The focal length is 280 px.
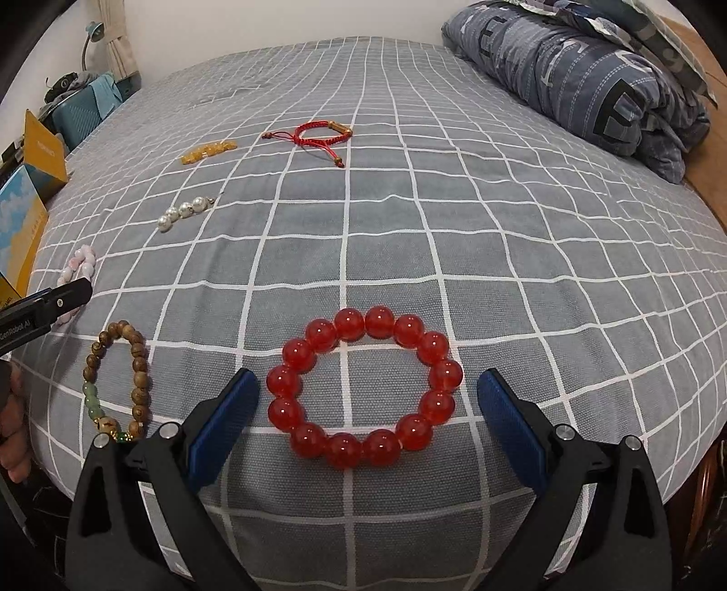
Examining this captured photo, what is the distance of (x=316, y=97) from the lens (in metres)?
0.372

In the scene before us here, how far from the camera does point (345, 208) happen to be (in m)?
0.176

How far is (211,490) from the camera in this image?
0.076 metres

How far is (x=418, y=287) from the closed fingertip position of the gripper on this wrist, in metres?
0.048

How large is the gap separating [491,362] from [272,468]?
0.332 feet

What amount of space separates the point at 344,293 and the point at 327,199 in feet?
0.262

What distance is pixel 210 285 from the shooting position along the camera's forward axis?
0.440ft

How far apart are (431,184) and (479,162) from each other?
2.78 inches

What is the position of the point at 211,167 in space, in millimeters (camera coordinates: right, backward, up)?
(-151, -212, 120)

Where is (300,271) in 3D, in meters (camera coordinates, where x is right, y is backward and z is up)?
(-0.038, -0.144, 0.013)

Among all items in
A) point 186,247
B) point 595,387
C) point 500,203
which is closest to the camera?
point 595,387

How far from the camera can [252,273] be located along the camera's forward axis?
14.1cm

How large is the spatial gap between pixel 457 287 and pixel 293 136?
0.220 metres

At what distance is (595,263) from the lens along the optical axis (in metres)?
0.154

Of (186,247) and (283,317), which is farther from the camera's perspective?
(186,247)

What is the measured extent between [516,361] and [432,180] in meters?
0.147

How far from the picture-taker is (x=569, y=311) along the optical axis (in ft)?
0.432

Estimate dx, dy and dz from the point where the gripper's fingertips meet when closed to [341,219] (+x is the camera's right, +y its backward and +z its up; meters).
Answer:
(-0.020, -0.040, 0.084)

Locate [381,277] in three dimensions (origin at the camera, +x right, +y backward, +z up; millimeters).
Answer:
(5, -143, 9)

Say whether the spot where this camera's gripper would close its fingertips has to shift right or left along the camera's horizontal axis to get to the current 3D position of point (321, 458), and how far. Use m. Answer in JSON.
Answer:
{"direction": "left", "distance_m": 0.019}

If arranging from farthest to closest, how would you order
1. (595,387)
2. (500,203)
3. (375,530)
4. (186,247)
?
(500,203) → (186,247) → (595,387) → (375,530)

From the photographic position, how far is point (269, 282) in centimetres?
13.9

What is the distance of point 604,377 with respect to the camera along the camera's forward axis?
0.341ft

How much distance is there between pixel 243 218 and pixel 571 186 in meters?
0.293

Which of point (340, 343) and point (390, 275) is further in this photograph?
point (390, 275)

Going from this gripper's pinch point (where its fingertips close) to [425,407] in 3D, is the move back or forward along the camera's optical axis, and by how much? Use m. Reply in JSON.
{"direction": "back", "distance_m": 0.030}

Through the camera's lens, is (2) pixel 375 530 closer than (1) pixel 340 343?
Yes
